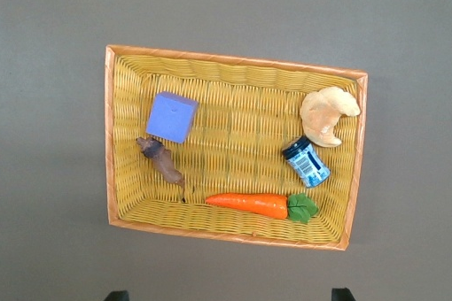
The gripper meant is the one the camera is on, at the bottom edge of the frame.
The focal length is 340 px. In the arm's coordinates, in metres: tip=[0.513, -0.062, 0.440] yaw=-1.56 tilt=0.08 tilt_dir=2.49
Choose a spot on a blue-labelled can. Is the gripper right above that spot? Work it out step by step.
Blue-labelled can: at (300, 155)
Spot straight below the gripper: (257, 160)
Error right in the image ≈ 0.069 m
Error up in the image ≈ 0.014 m
Image right, in the arm's axes = (cos(yaw), sin(yaw)) = (cos(-1.56), sin(-1.56)) = (0.011, -1.000)
Image up, in the arm's axes = (-sin(yaw), cos(yaw)) = (1.000, 0.011)
Move = error right × image right + error up × image up = 0.069 × (0.011, -1.000) + 0.014 × (1.000, 0.011) = (0.015, -0.069) m
Target = tip + move = (0.513, -0.062) + (0.015, -0.069) = (0.528, -0.131) m
Length of the move = √(0.015² + (-0.069)²) = 0.071 m
Lined up (within 0.02 m)? 0.071 ≥ 0.02, so no
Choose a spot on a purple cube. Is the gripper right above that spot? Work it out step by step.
Purple cube: at (173, 112)
Spot straight below the gripper: (257, 160)
Error right in the image ≈ -0.123 m
Error up in the image ≈ 0.083 m
Image right, in the arm's axes = (cos(yaw), sin(yaw)) = (cos(-1.56), sin(-1.56)) = (0.011, -1.000)
Image up, in the arm's axes = (-sin(yaw), cos(yaw)) = (1.000, 0.011)
Move = error right × image right + error up × image up = -0.123 × (0.011, -1.000) + 0.083 × (1.000, 0.011) = (0.082, 0.124) m
Target = tip + move = (0.513, -0.062) + (0.082, 0.124) = (0.595, 0.062) m
Length of the move = √(0.082² + 0.124²) = 0.149 m
Lined up (within 0.02 m)? 0.149 ≥ 0.02, so no
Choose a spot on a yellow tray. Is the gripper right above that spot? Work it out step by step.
Yellow tray: at (249, 97)
Spot straight below the gripper: (257, 160)
Error right in the image ≈ -0.013 m
Error up in the image ≈ 0.105 m
Image right, in the arm's axes = (cos(yaw), sin(yaw)) = (cos(-1.56), sin(-1.56)) = (0.011, -1.000)
Image up, in the arm's axes = (-sin(yaw), cos(yaw)) = (1.000, 0.011)
Move = error right × image right + error up × image up = -0.013 × (0.011, -1.000) + 0.105 × (1.000, 0.011) = (0.105, 0.014) m
Target = tip + move = (0.513, -0.062) + (0.105, 0.014) = (0.618, -0.048) m
Length of the move = √(0.105² + 0.014²) = 0.106 m
Lined up (within 0.02 m)? 0.106 ≥ 0.02, so no
